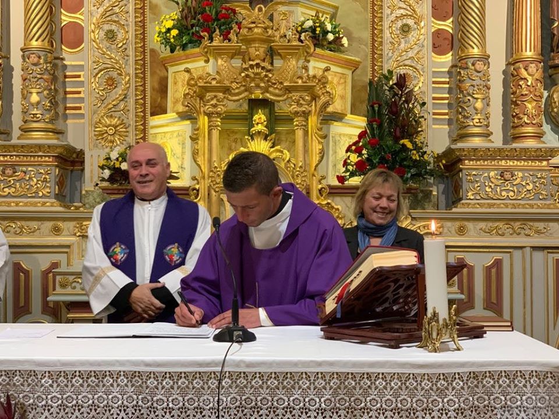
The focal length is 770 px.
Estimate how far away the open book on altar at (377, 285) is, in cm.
275.4
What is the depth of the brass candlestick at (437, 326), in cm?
243.2
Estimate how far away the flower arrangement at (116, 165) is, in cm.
657.8
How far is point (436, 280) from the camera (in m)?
2.432
